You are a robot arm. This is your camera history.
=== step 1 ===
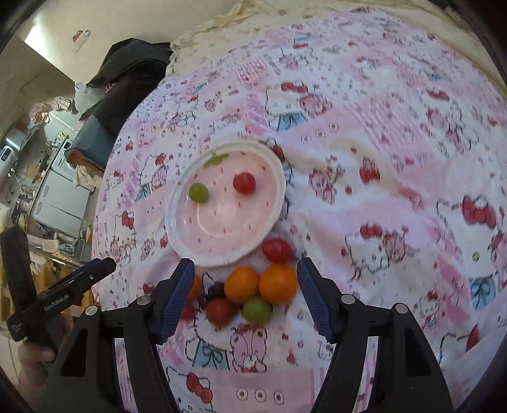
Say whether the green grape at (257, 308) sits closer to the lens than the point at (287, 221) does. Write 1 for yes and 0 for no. 1
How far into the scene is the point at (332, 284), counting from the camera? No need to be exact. Its depth is about 84 millimetres.
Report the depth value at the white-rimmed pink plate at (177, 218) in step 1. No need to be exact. The white-rimmed pink plate at (177, 218) in step 1 sits about 309 millimetres away.
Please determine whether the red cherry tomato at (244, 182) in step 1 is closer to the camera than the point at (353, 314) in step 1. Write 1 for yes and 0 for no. 0
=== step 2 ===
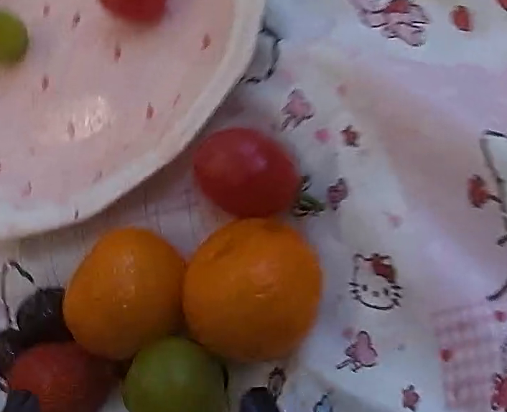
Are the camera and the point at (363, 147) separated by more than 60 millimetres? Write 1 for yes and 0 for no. 1
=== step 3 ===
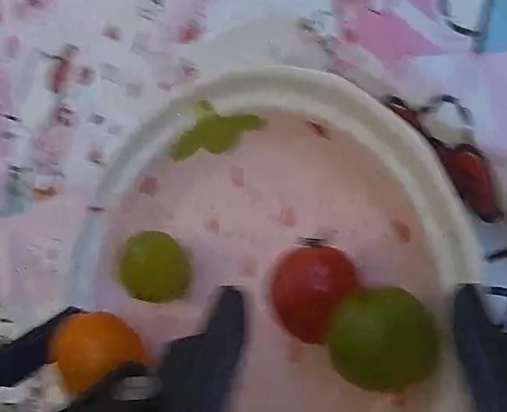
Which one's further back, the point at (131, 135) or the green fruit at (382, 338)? The point at (131, 135) is farther.
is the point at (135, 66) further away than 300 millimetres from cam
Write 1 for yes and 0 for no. 0
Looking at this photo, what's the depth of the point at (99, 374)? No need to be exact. The depth is 182 millimetres.
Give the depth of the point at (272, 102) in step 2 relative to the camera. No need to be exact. 154 millimetres.
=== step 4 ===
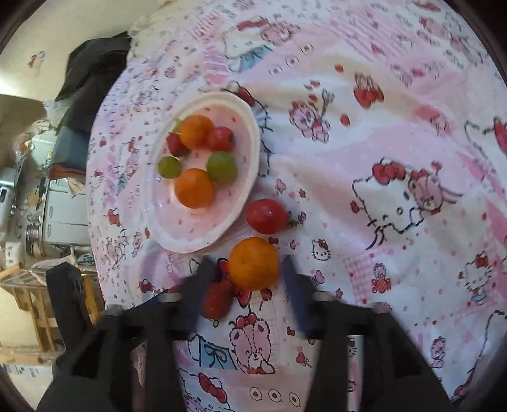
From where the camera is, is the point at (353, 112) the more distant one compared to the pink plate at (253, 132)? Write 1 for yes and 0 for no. 0
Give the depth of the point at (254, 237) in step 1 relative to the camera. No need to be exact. Close to 233 millimetres.
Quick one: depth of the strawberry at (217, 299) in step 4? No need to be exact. The camera is 168 millimetres from the strawberry at (217, 299) in step 4.
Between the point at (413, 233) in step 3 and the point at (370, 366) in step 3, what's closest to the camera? The nearer one is the point at (370, 366) in step 3.
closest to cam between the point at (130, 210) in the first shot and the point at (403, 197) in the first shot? Going with the point at (403, 197) in the first shot.
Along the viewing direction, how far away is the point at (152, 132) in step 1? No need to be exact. 471 millimetres.
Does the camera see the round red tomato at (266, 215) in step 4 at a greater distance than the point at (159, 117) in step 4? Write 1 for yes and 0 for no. 0
